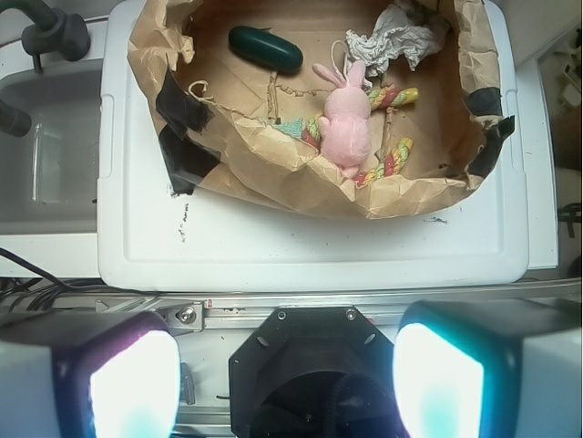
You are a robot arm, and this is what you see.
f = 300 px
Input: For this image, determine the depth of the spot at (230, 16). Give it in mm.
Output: 293
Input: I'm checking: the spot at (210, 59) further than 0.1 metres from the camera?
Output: yes
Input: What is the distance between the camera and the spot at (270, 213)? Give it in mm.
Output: 296
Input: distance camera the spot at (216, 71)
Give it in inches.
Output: 11.5
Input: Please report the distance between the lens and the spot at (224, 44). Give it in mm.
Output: 293
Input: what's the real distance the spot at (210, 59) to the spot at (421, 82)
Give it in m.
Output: 0.207
